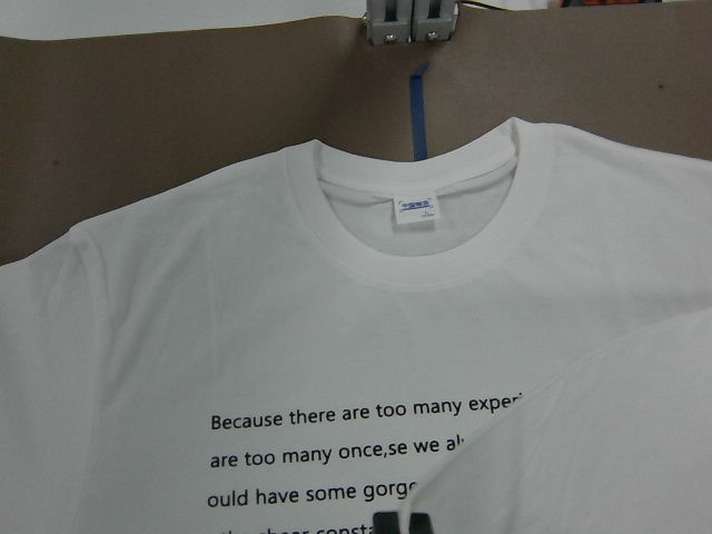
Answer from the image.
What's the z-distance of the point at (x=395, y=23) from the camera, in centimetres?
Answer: About 39 cm
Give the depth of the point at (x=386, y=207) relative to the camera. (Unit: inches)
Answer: About 15 in
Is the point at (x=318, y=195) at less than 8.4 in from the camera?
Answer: No
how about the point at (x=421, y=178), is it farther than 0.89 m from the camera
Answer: No
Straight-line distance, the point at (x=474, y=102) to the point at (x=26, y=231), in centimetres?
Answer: About 35 cm
